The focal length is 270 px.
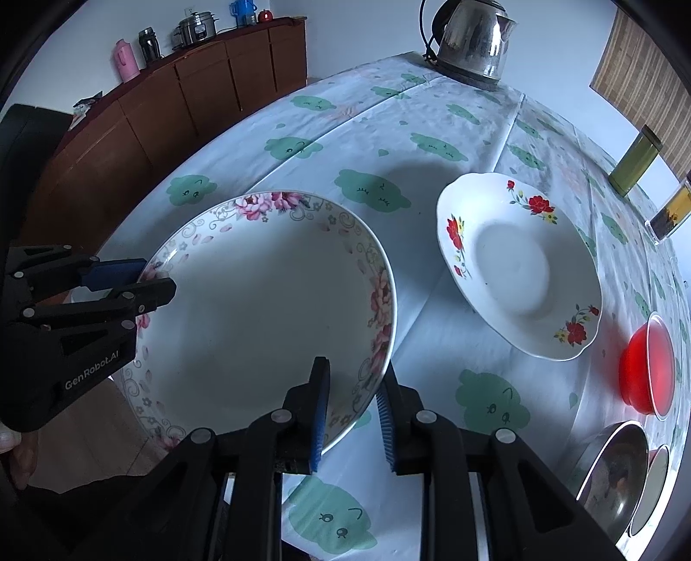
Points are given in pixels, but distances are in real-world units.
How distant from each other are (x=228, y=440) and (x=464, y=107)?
50.2cm

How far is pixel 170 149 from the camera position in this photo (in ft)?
4.16

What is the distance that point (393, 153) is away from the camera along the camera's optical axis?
24.9 cm

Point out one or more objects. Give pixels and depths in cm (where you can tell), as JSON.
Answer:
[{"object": "metal bowl", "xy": [613, 465]}, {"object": "steel kettle", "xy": [470, 39]}, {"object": "green tin", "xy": [638, 159]}, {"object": "red bowl", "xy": [648, 362]}, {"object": "wooden sideboard", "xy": [172, 112], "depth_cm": 109.3}, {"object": "glass jar", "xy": [673, 212]}]

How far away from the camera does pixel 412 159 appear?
0.810 ft

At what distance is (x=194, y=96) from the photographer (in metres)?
1.14

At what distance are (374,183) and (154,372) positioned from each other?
0.23 meters

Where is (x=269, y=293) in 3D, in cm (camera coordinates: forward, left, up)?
(17.0, 5.2, 0.2)

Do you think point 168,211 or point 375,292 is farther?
point 168,211

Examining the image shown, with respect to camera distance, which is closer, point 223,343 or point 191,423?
point 191,423

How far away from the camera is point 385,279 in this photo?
13.1cm

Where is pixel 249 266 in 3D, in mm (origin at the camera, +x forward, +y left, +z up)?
(175, 69, 21)

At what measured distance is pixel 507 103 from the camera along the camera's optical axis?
37.4 centimetres

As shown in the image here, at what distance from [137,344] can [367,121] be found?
0.33 m

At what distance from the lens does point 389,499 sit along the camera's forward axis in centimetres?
12.7

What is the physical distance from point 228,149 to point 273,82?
2.14 meters

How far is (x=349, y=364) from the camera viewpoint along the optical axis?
0.14 meters

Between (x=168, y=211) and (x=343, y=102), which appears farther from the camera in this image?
(x=343, y=102)
